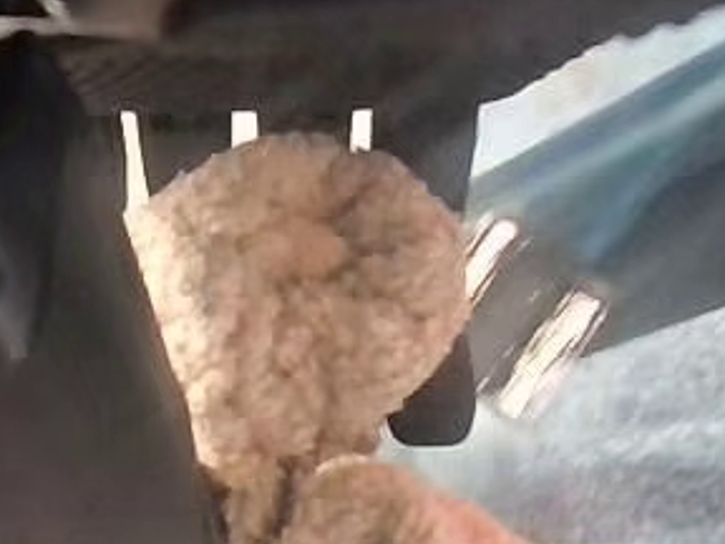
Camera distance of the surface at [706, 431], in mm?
Around 231 millimetres.
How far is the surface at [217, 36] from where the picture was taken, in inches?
2.5 inches, roughly.
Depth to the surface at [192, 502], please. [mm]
Roughly 77 millimetres from the viewpoint.
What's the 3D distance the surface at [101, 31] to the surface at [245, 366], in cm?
Best guess: 4.1 centimetres.
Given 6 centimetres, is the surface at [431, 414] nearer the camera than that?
No
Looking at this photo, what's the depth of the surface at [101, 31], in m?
The camera is 0.060 metres from the surface at [101, 31].
